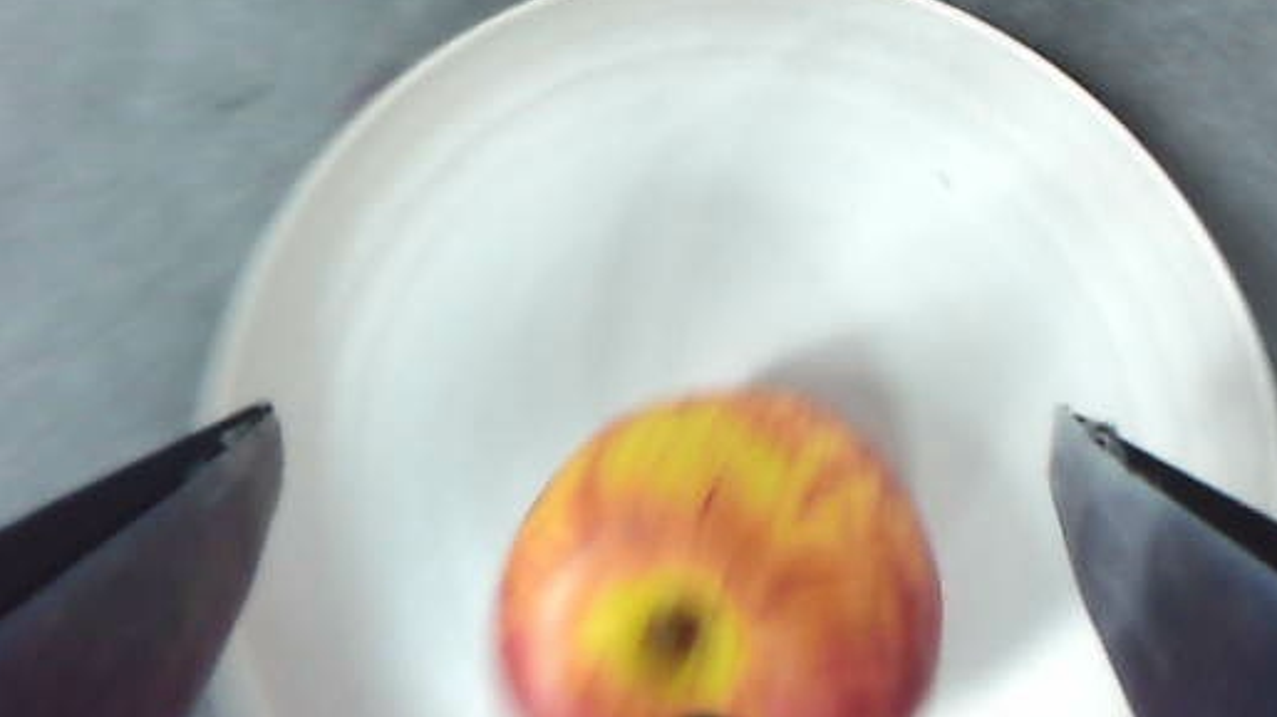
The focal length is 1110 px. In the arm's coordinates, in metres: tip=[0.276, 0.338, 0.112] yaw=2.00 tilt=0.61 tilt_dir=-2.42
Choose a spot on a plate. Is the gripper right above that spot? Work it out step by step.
Plate: at (685, 174)
Going straight down, the gripper lands at: (730, 440)
Offset right in the image: about -0.018 m
Offset up in the image: about 0.054 m
Image right, in the arm's axes = (cos(yaw), sin(yaw)) = (cos(2.00), sin(2.00)) = (-0.416, 0.909)
Image up, in the arm's axes = (-sin(yaw), cos(yaw)) = (-0.909, -0.416)
Move = offset right * image right + offset up * image up = -0.018 * (-0.416, 0.909) + 0.054 * (-0.909, -0.416) = (-0.042, -0.039) m
Target = tip + move = (0.276, 0.338) + (-0.042, -0.039) = (0.234, 0.299) m
Length of the move = sqrt((-0.042)^2 + (-0.039)^2) = 0.057 m
Lined up (within 0.02 m)? 0.057 >= 0.02, so no
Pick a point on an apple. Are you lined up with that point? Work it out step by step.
Apple: at (725, 564)
Going straight down, the gripper lands at: (730, 440)
Offset right in the image: about 0.001 m
Offset up in the image: about -0.018 m
Image right, in the arm's axes = (cos(yaw), sin(yaw)) = (cos(2.00), sin(2.00)) = (-0.416, 0.909)
Image up, in the arm's axes = (-sin(yaw), cos(yaw)) = (-0.909, -0.416)
Move = offset right * image right + offset up * image up = 0.001 * (-0.416, 0.909) + (-0.018) * (-0.909, -0.416) = (0.016, 0.008) m
Target = tip + move = (0.276, 0.338) + (0.016, 0.008) = (0.292, 0.346) m
Length of the move = sqrt(0.016^2 + 0.008^2) = 0.018 m
Lined up (within 0.02 m)? 0.018 < 0.02, so yes
